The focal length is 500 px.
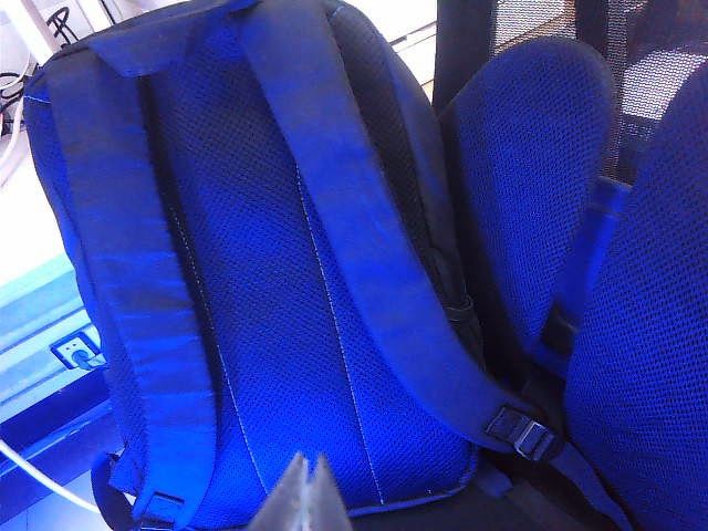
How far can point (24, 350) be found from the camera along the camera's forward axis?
47.45 inches

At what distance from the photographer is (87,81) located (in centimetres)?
33.6

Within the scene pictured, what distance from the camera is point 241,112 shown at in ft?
1.161

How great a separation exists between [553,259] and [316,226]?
0.175m

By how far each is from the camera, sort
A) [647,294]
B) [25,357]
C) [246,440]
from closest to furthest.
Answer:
[647,294]
[246,440]
[25,357]

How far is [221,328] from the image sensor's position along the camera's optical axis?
1.326 feet

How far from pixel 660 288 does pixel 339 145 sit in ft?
0.708

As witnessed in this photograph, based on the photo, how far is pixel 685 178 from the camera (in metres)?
0.257

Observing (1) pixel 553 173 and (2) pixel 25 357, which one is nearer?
(1) pixel 553 173

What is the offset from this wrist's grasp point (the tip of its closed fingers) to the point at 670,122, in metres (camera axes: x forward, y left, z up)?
(0.158, -0.165, 0.108)

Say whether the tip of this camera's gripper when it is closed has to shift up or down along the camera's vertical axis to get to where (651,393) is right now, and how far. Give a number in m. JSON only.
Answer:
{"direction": "down", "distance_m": 0.048}

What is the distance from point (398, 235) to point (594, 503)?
28.7 cm

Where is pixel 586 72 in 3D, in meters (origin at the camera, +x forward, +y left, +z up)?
(0.303, -0.136, 0.115)

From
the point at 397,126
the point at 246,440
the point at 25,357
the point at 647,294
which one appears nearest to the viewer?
the point at 647,294

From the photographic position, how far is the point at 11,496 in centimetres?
123.7

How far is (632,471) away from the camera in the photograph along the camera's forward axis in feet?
1.240

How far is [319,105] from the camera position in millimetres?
335

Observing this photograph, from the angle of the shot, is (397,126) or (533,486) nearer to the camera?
(397,126)

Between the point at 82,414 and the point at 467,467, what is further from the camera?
the point at 82,414

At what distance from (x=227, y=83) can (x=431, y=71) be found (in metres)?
0.376

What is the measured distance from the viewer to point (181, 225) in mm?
379

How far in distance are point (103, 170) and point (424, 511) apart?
400 millimetres

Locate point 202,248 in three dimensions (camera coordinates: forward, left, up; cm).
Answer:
(38.5, 12.0, 1.2)

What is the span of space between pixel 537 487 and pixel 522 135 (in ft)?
1.044

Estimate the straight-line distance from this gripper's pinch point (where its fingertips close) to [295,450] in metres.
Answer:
0.362

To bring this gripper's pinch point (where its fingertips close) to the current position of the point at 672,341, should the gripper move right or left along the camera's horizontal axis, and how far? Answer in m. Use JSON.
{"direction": "right", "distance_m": 0.193}

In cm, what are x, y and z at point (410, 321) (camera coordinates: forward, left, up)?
(37.9, -3.8, -4.3)
